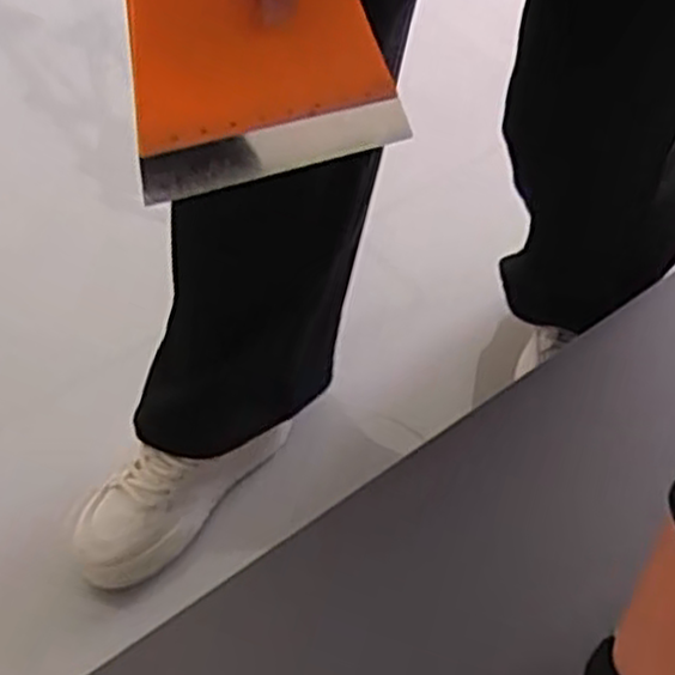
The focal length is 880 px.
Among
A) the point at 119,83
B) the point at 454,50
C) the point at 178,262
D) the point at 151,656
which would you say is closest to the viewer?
the point at 151,656

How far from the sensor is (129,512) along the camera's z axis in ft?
2.629

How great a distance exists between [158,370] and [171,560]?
0.611 ft

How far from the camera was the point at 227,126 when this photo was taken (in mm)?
491

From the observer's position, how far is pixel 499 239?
3.583 feet

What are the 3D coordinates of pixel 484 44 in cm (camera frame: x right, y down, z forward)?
(17.4, -34.7, 105.3)

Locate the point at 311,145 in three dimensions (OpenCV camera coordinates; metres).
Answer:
(-0.015, -0.112, 0.517)

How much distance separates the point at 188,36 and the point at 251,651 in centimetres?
40.3

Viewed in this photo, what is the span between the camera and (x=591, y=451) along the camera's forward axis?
0.624m

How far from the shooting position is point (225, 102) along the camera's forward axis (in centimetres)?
48.8

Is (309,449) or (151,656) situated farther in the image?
(309,449)

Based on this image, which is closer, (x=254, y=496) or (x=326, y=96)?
(x=326, y=96)

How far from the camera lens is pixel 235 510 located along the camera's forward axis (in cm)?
88.0

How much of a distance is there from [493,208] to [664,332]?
18.97 inches

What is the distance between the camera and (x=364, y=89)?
52.7 cm

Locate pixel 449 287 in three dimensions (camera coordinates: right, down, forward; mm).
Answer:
(138, -61, 1078)

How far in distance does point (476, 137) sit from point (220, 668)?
28.37 inches

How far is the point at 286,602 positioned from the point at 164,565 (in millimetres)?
248

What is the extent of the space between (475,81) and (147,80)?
677 millimetres

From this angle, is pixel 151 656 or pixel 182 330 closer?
pixel 151 656

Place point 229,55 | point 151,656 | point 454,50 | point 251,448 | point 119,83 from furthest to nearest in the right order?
1. point 119,83
2. point 454,50
3. point 251,448
4. point 151,656
5. point 229,55

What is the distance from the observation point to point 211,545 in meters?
0.862

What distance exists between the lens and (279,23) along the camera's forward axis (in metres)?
0.496
